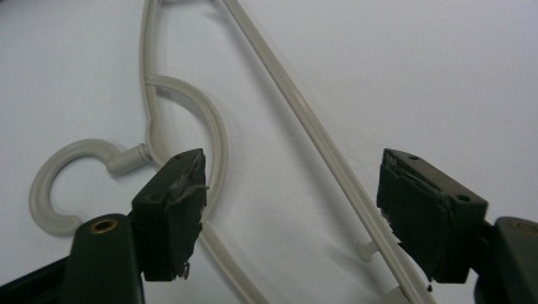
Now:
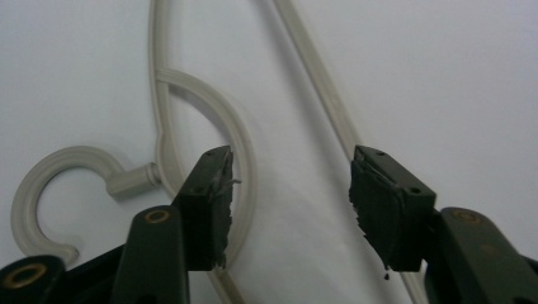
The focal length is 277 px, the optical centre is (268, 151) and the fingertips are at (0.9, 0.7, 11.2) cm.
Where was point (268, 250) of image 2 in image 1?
[243, 206]
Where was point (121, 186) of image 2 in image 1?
[117, 165]
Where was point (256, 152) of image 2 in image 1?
[228, 131]
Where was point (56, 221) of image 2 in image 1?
[64, 198]
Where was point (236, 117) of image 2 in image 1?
[212, 107]
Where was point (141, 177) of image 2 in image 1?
[134, 155]
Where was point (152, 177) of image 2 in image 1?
[144, 155]
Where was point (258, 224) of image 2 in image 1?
[232, 187]
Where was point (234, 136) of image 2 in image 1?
[211, 124]
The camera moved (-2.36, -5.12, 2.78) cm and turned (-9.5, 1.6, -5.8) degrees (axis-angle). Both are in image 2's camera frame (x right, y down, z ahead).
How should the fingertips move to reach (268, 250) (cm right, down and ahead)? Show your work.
Same point in image 1: (243, 206)
Lens distortion: small
Corrected for the turn = (243, 206) rotated by (9.5, -1.6, 5.8) degrees = (233, 156)
Parallax in y = 156 − 250 = -94 px
Pixels from centre = 156 − 151 = 5 px
Depth = (focal length × move down − pixels from centre × move ahead) / parallax = (277 × (-5.12) − 5 × 2.78) / (-94) = (-1418.24 − 13.9) / (-94) = -1432.14 / (-94) = 15.2 cm
Right of the camera = (x − centre x) × depth / focal length = (268 − 268) × 15.2 / 277 = 0.0 cm
Down from the camera = (y − centre y) × depth / focal length = (250 − 151) × 15.2 / 277 = 5.4 cm
Offset = (right, down, depth) − fingertips = (0.0, 5.4, 15.2) − (0.9, 0.7, 11.2) = (-0.9, 4.7, 4.0) cm
Between the fingers? no
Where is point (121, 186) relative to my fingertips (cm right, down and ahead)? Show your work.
Same point in image 1: (117, 165)
Lens distortion: small
Corrected for the turn = (117, 165) rotated by (9.5, -1.6, 5.8) degrees = (107, 103)
Parallax in y = 103 − 186 = -83 px
Pixels from centre = 103 − 151 = -48 px
Depth = (focal length × move down − pixels from centre × move ahead) / parallax = (277 × (-5.12) − (-48) × 2.78) / (-83) = (-1418.24 − (-133.44)) / (-83) = -1284.8 / (-83) = 15.5 cm
Right of the camera = (x − centre x) × depth / focal length = (121 − 268) × 15.5 / 277 = -8.2 cm
Down from the camera = (y − centre y) × depth / focal length = (186 − 151) × 15.5 / 277 = 2.0 cm
Offset = (right, down, depth) − fingertips = (-8.2, 2.0, 15.5) − (0.9, 0.7, 11.2) = (-9.1, 1.3, 4.3) cm
Between the fingers? no
